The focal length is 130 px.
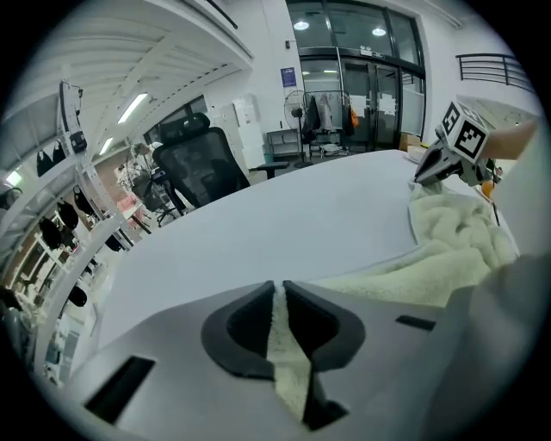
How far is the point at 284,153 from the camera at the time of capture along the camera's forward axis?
284.4 cm

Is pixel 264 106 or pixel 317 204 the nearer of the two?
pixel 317 204

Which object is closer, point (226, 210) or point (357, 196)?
point (357, 196)

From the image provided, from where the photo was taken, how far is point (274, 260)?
0.14 meters

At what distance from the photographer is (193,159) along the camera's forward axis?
0.69 meters

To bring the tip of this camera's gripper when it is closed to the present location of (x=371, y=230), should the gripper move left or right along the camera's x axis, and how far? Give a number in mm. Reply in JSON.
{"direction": "right", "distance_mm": 125}

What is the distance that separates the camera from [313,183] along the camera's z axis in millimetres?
281

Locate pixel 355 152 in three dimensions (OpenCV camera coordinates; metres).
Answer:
(1.997, -1.665, 2.706)

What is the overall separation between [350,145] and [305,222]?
143.87 inches

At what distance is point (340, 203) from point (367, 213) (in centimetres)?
4.7

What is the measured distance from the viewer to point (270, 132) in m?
2.57

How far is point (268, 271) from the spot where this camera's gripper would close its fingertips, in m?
0.03

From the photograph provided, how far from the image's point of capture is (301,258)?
141 millimetres

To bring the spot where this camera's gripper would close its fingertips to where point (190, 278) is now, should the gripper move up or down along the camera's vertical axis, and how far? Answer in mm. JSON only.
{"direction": "down", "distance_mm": 27}

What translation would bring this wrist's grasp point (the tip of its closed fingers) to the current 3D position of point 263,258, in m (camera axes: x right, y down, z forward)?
(-0.023, -0.006, 0.042)

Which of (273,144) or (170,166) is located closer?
(170,166)

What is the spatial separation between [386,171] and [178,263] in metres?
0.51

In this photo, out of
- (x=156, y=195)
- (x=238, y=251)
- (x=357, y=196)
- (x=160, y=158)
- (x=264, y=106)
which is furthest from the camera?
(x=264, y=106)

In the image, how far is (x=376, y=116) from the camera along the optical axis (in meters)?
2.13

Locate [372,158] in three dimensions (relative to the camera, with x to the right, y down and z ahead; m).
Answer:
(0.340, -0.215, 0.369)

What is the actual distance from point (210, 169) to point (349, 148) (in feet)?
11.02

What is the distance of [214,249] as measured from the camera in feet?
0.59

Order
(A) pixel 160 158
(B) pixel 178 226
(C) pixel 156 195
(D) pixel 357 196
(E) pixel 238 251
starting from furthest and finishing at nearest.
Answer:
1. (C) pixel 156 195
2. (A) pixel 160 158
3. (B) pixel 178 226
4. (D) pixel 357 196
5. (E) pixel 238 251

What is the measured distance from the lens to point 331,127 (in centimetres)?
237.5

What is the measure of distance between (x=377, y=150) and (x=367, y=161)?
3.65 metres

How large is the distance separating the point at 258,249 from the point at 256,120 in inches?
120.95

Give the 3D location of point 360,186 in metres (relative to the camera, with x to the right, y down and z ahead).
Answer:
(0.180, -0.071, 0.243)
